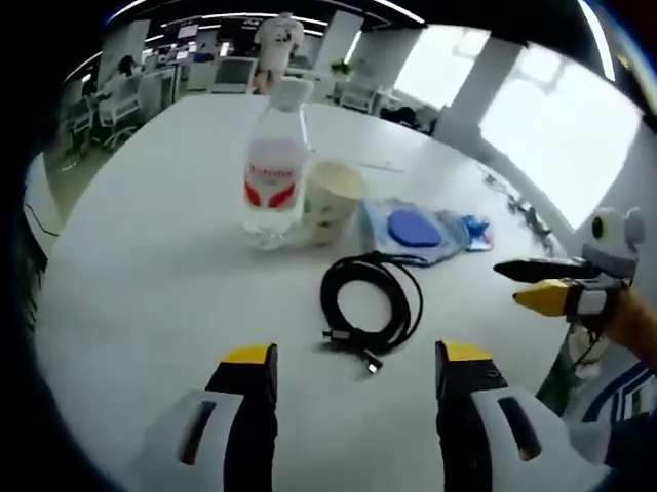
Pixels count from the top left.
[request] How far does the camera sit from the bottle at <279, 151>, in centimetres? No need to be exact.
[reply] Somewhere near 15 cm.
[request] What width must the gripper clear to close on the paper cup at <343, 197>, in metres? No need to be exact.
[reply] About 0.06 m across.
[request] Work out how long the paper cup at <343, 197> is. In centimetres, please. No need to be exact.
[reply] Probably 10 cm.
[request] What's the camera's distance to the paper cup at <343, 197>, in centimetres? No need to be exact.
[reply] Maybe 21 cm.
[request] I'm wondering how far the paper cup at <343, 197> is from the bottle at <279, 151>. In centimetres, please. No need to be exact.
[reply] That's roughly 8 cm.
